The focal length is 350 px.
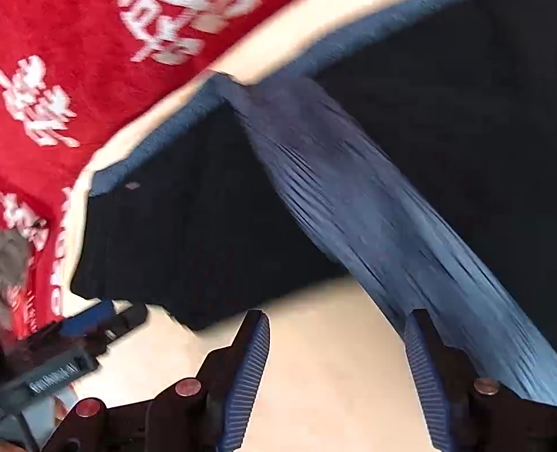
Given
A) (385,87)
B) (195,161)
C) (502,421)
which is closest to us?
(502,421)

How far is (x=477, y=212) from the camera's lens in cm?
17.8

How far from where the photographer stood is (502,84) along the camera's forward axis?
165 mm

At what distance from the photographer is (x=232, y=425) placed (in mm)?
77

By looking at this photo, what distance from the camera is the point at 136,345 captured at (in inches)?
16.53

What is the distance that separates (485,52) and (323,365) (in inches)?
9.60

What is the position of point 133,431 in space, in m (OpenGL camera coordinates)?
(-0.037, -0.049, -0.070)

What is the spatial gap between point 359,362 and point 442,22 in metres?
0.242

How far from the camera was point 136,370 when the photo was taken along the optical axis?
1.385ft

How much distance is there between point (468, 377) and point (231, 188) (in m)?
0.259

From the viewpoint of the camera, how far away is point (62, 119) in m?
0.481

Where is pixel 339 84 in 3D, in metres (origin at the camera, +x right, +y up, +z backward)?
(0.041, 0.102, -0.238)

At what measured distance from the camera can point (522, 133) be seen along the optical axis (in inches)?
6.24

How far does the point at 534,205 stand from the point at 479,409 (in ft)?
0.471

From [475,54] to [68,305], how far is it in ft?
2.559

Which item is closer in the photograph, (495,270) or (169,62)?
(495,270)

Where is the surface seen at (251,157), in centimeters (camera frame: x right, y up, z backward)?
(-2.3, 5.6, -29.0)

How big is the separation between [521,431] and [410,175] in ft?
0.569

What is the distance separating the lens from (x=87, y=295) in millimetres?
522

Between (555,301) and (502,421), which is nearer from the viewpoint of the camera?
(502,421)

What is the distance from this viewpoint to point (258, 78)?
0.973 feet

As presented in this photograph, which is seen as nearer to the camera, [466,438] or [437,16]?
[466,438]

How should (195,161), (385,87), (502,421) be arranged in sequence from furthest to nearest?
(195,161) > (385,87) > (502,421)
